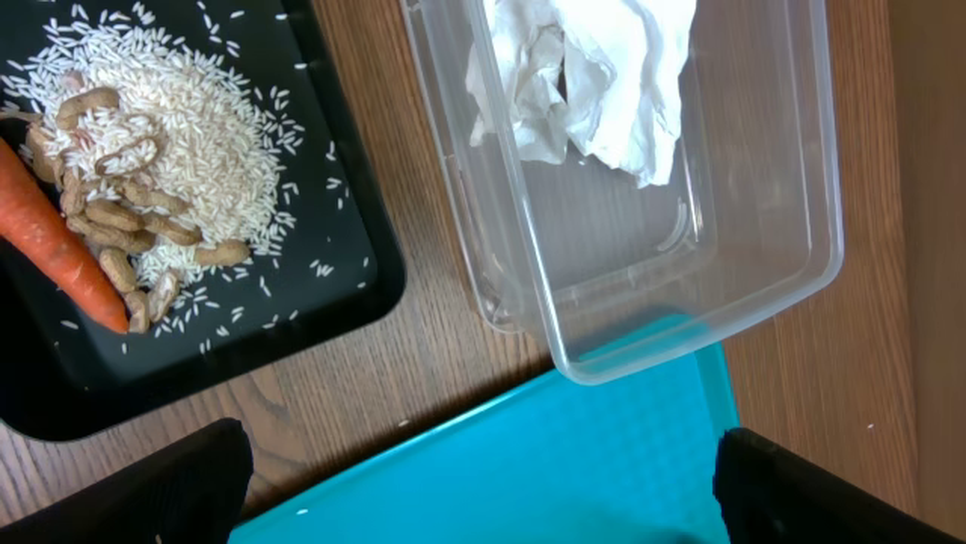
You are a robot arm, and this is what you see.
<question>How close are the fingertips to the teal tray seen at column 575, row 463, distance-wise (millimeters)? Number only.</question>
<answer>287</answer>
